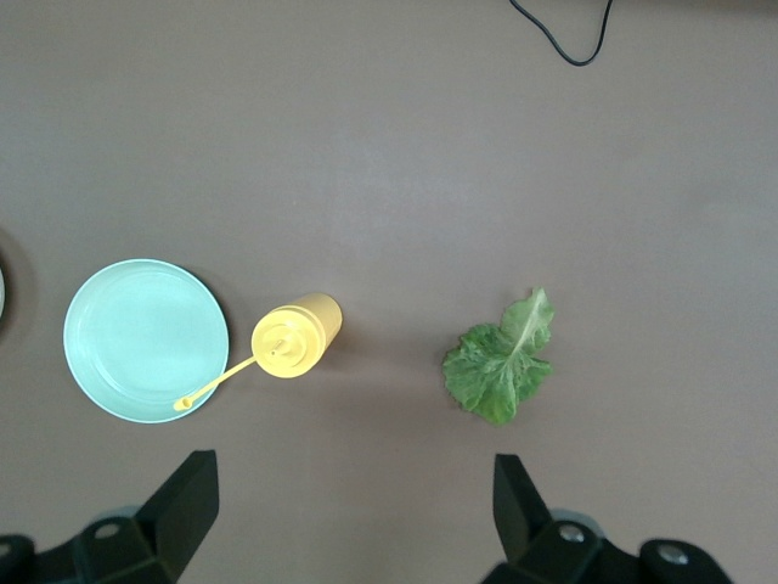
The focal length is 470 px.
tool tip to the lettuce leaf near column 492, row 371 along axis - 39 cm.
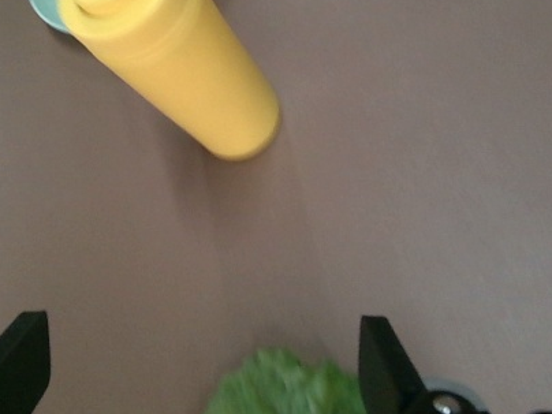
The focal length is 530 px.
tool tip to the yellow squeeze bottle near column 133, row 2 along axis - 7 cm.
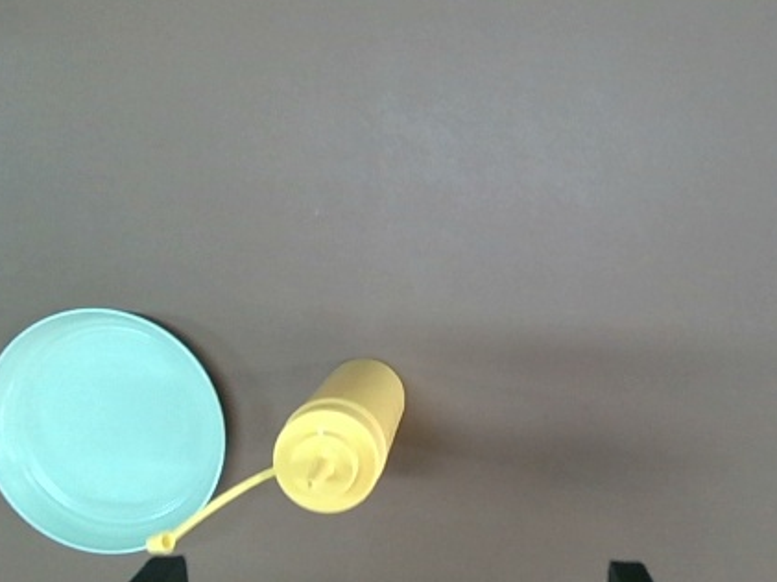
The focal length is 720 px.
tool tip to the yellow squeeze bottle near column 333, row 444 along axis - 23 cm.
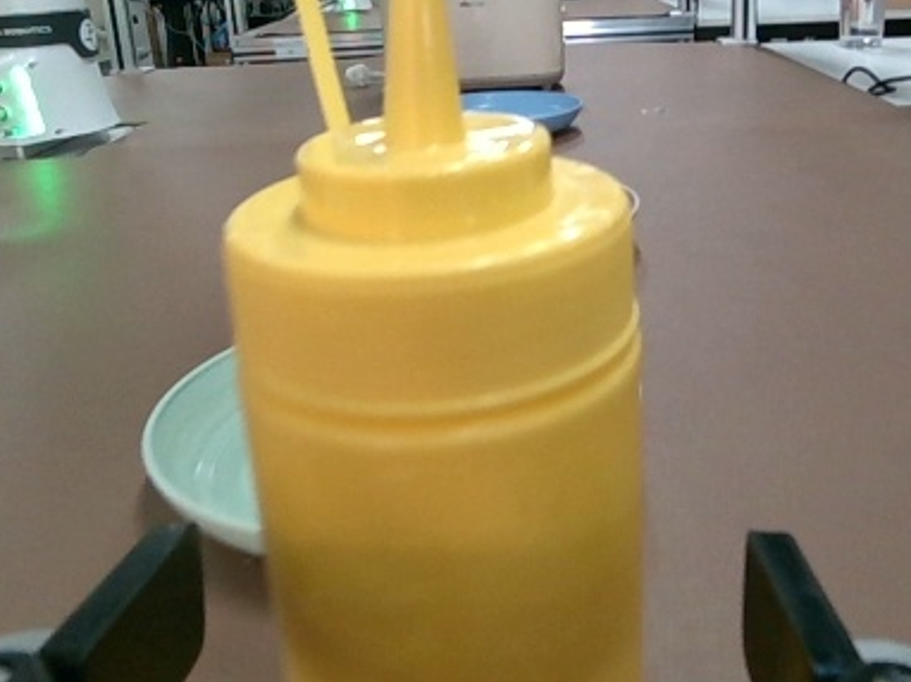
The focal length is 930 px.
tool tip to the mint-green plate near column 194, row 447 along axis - 20 cm.
